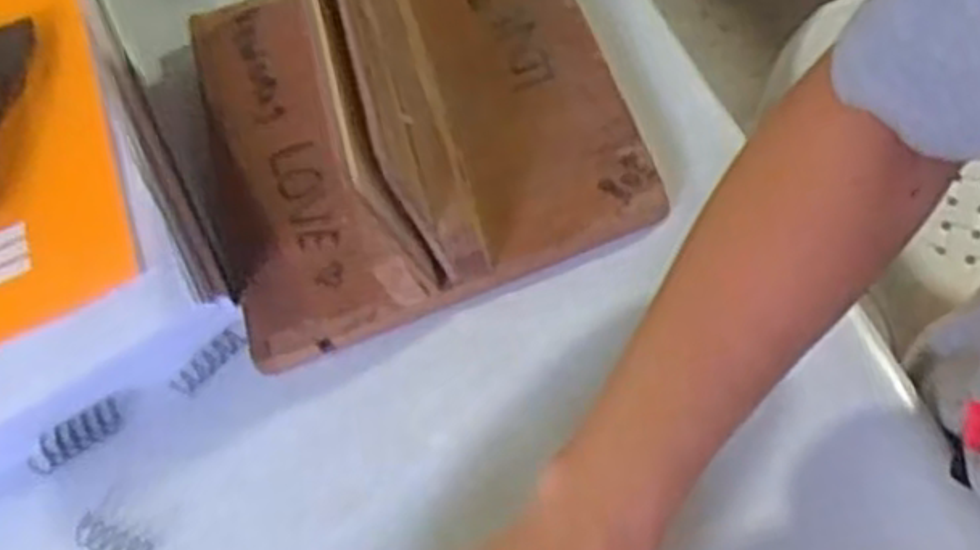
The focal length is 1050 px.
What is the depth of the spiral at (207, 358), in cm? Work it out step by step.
Endpoints: (173, 390), (243, 325)
Actual size ≈ 4.4 cm
Apparent size = √((243 − 173)² + (390 − 325)²) = 96 px
Distance = focal length × actual size ÷ apparent size = 1050 × 4.4 ÷ 96 = 48.1 cm
